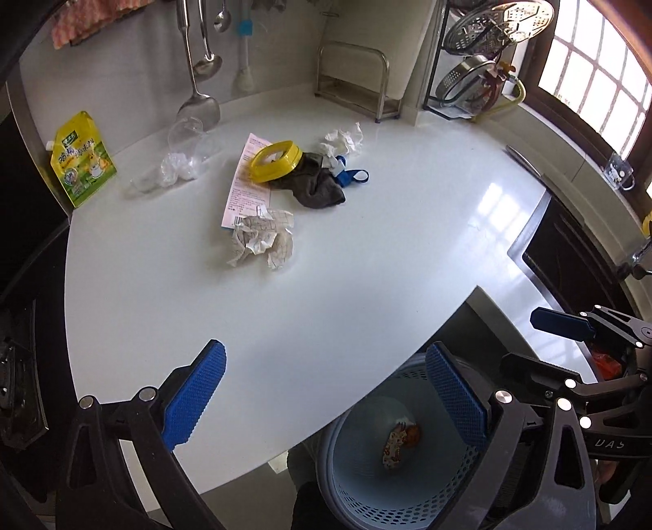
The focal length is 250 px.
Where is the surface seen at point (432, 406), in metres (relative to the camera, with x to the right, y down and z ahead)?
(0.207, 0.261, 0.407)

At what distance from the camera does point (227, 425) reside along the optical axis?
176mm

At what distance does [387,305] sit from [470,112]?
0.625 metres

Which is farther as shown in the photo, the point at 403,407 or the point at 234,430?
the point at 403,407

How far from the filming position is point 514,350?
247 millimetres

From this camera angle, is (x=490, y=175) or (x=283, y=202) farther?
(x=490, y=175)

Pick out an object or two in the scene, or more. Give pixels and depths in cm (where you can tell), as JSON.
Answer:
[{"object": "red-and-white wrapper", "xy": [393, 446], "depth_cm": 42.1}, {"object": "metal rack", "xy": [354, 82], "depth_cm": 44.7}, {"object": "green-yellow pouch", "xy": [82, 162]}, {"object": "pale blue perforated bin", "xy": [366, 489]}, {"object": "white tissue", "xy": [342, 140], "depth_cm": 35.8}, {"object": "orange scrap", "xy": [414, 434], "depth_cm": 43.1}]

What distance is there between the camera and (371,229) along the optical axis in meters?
0.299

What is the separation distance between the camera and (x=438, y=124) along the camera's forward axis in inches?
20.27

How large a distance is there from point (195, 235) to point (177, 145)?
23.2 cm

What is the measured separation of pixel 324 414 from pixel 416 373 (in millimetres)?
196

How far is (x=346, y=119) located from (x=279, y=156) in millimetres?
260

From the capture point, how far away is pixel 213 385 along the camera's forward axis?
9.4 centimetres

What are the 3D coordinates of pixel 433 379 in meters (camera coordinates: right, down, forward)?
(0.049, 0.049, 0.101)

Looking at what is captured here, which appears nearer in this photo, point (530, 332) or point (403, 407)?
point (530, 332)

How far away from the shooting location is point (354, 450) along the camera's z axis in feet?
1.377

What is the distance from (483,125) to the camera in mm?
566

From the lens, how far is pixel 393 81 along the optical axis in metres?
0.380
